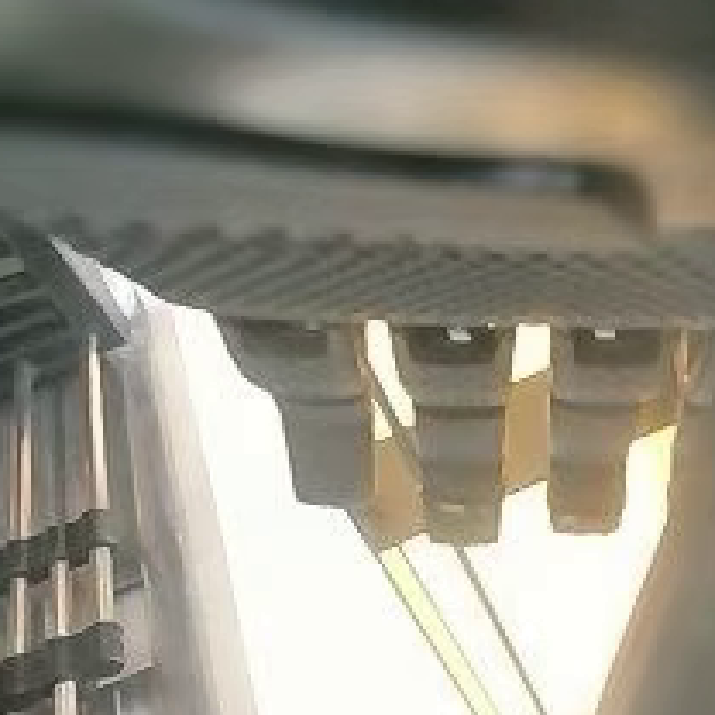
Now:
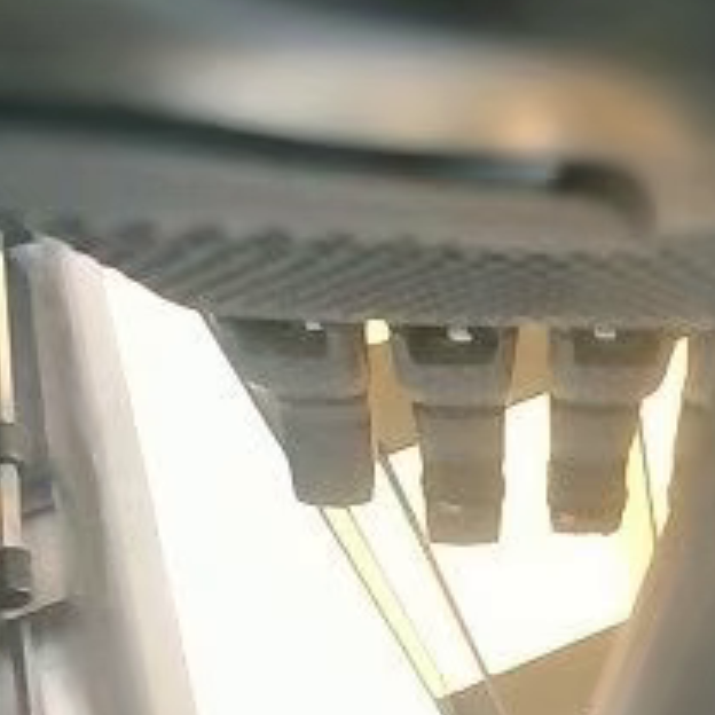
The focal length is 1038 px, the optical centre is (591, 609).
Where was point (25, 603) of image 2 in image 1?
[116, 671]
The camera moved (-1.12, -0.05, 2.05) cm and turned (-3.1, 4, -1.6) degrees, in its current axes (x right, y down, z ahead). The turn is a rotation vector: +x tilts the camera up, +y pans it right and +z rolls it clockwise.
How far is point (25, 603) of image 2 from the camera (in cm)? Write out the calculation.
Match in image 1: (116, 671)
Lens distortion: small
Corrected for the turn = (116, 671) rotated by (3.1, -4, 1.6) degrees = (25, 601)
Disparity in y = 601 - 603 = -2 px, too small to triangulate
Depth by eye ≈ 32.5 cm
